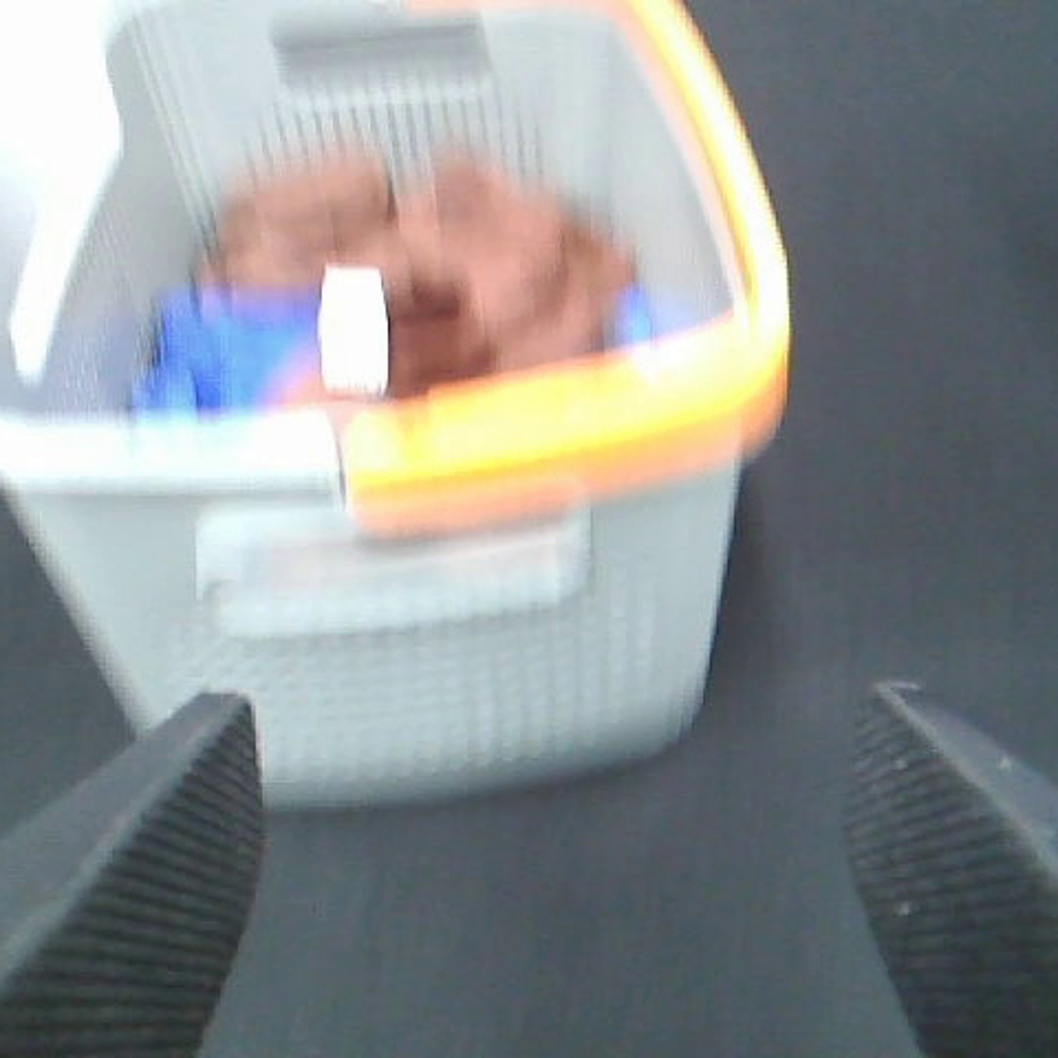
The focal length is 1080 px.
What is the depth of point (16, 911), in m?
0.07
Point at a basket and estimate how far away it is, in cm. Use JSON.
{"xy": [468, 642], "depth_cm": 36.9}
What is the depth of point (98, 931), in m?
0.08
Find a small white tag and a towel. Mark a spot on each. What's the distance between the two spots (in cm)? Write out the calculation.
Small white tag: at (353, 329), depth ≈ 46.9 cm
Towel: at (477, 274), depth ≈ 53.6 cm
Difference in the image plane ≈ 6.1 cm
Depth difference = 53.6 - 46.9 = 6.7 cm
Straight-line distance = sqrt(difference in the image plane^2 + depth difference^2) = sqrt(6.1^2 + 6.7^2) = 9.1 cm
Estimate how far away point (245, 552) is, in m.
0.33
